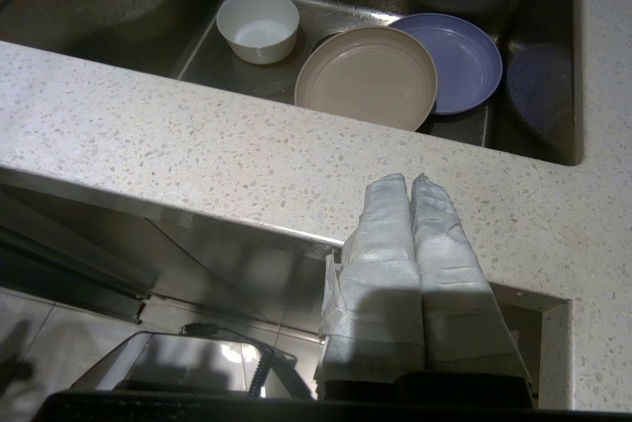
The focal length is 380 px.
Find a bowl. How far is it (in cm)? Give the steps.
Location: (258, 22)
Edges: (220, 32), (295, 32)
Size in pixels = 295 − 220 = 75 px
Actual size ≈ 11.4 cm
Distance = focal length × actual size ÷ size in pixels = 380 × 11.4 ÷ 75 = 57.8 cm
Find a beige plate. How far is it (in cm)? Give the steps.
Location: (367, 77)
Edges: (308, 59), (436, 87)
Size in pixels = √((436 − 308)² + (87 − 59)²) = 131 px
Actual size ≈ 19.5 cm
Distance = focal length × actual size ÷ size in pixels = 380 × 19.5 ÷ 131 = 56.6 cm
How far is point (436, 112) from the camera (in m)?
0.547
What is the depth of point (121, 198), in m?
0.259
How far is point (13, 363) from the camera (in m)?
1.007
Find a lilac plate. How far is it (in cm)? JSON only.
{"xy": [466, 56], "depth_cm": 60.3}
